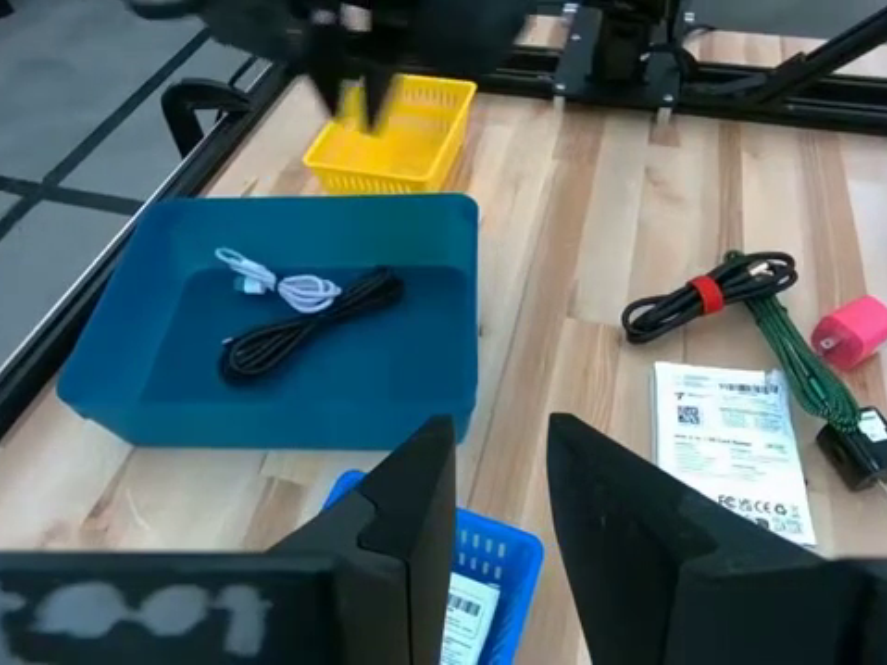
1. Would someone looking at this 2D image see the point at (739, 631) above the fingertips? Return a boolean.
False
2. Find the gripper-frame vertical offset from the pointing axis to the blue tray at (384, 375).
Down: 11.7cm
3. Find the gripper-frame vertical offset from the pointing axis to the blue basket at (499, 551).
Down: 15.2cm
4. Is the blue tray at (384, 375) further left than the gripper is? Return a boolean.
True
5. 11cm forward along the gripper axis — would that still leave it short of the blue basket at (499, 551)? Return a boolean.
True
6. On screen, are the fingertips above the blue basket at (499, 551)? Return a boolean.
True
